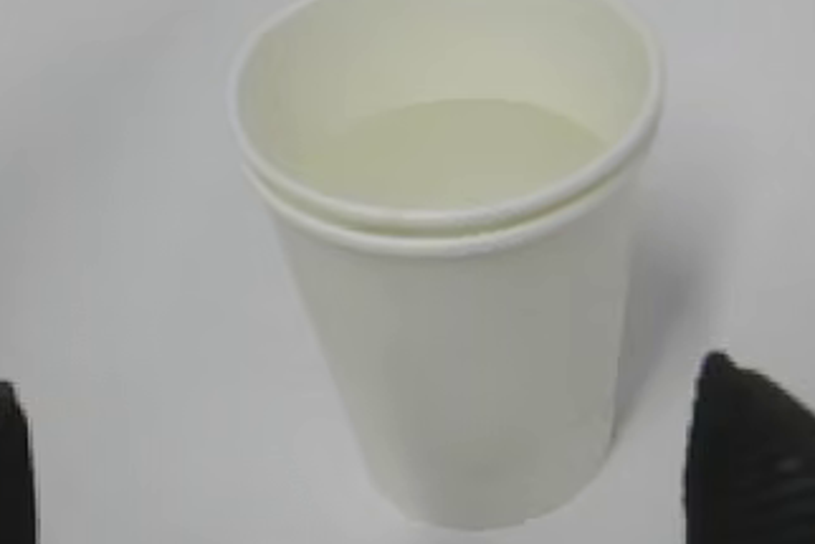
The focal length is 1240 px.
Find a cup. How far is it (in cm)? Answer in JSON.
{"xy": [446, 120], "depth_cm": 25.5}
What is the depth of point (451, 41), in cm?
24.6
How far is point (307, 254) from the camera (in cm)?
20.2
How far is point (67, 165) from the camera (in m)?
0.362
